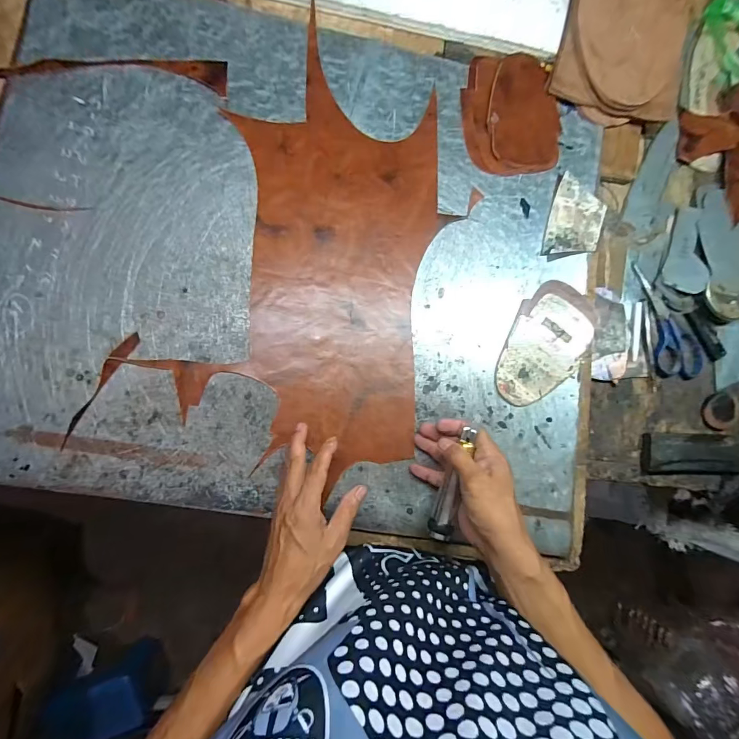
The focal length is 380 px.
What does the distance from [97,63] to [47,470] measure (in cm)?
48.7

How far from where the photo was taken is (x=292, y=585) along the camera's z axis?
34.9 cm

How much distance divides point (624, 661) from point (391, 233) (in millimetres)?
1642

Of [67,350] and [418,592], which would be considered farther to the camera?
[67,350]

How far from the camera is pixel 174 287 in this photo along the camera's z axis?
46.2 cm

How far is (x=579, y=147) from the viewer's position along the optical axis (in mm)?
539

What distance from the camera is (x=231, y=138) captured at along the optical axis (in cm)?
48.2

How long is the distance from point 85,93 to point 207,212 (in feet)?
0.66

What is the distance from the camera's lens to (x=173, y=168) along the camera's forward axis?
47.4 cm

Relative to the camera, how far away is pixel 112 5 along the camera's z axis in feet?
1.56

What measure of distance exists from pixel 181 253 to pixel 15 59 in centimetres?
29.7

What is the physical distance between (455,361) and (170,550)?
147.0cm

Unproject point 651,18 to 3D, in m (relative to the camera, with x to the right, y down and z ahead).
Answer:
(0.381, -0.474, 0.519)

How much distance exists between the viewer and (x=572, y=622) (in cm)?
34.0

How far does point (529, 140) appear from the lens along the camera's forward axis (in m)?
0.52

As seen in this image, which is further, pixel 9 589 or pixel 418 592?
pixel 9 589

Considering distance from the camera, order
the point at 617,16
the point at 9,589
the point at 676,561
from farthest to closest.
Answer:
1. the point at 676,561
2. the point at 9,589
3. the point at 617,16

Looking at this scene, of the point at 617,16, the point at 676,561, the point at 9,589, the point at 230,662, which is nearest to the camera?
the point at 230,662

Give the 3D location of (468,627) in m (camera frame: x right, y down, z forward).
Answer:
(0.084, 0.219, 0.326)

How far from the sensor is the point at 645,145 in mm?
573

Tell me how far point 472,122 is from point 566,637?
600mm

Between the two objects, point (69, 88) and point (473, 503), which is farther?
point (69, 88)

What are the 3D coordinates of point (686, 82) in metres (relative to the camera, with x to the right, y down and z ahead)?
(0.483, -0.436, 0.585)
